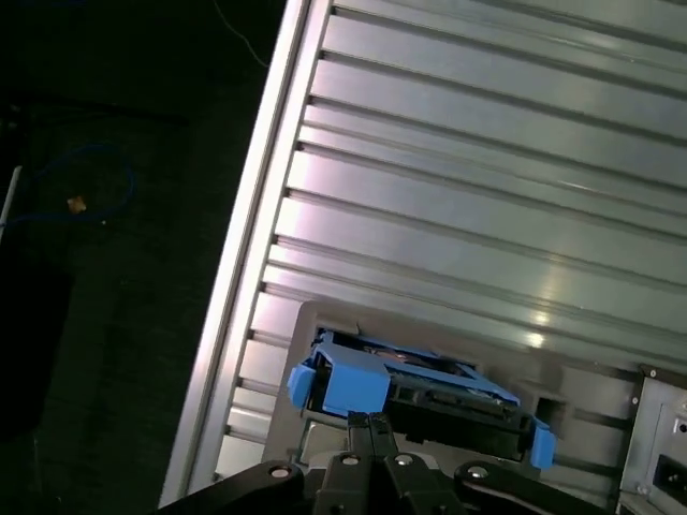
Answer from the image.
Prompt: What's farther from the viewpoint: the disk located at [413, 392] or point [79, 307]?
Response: Point [79, 307].

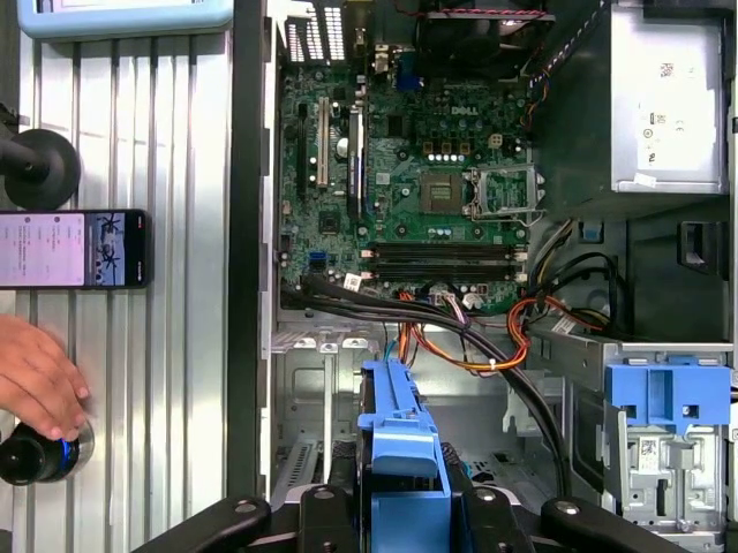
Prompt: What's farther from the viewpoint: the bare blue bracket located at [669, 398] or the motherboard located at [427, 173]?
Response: The motherboard.

